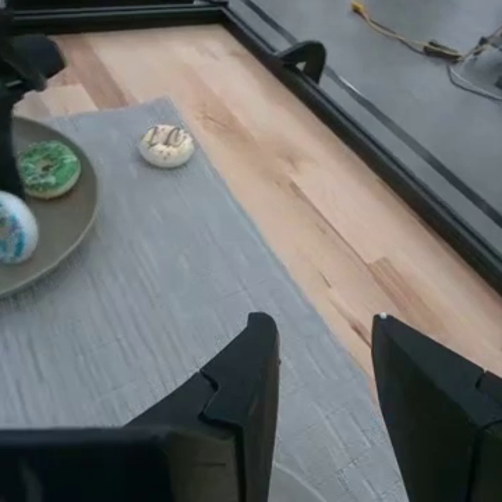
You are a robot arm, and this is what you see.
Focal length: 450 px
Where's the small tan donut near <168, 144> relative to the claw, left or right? left
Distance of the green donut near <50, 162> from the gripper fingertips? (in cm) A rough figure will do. 33cm
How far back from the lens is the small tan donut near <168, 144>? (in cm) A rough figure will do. 41cm
